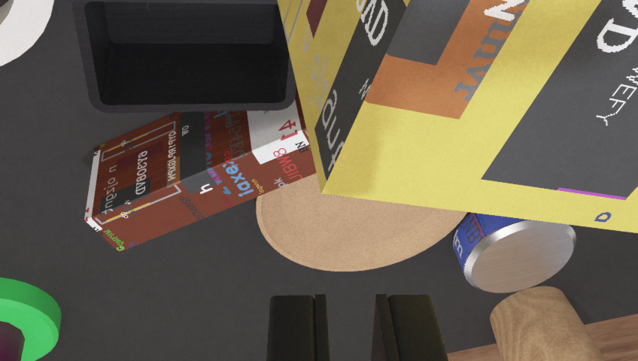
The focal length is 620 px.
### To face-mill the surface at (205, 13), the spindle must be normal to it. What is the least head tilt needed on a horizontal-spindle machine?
90 degrees

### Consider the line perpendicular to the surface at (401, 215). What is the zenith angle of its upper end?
0 degrees

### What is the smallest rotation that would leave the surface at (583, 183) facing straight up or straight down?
0 degrees

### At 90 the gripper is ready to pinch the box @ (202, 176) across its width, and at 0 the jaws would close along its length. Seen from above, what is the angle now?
23 degrees

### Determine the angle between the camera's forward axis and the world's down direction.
45 degrees

